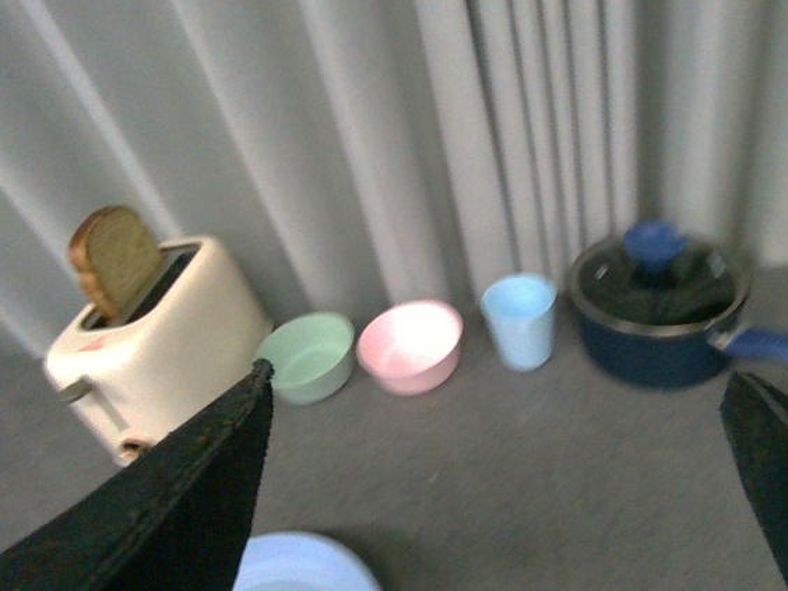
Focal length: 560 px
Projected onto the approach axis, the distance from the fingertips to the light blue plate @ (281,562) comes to 18.5 centimetres.
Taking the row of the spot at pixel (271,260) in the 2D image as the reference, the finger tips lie below it.
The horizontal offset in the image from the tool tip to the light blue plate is 14.1 centimetres left.
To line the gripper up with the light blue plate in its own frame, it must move 35.8 centimetres down.
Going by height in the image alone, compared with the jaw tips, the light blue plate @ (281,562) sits lower.
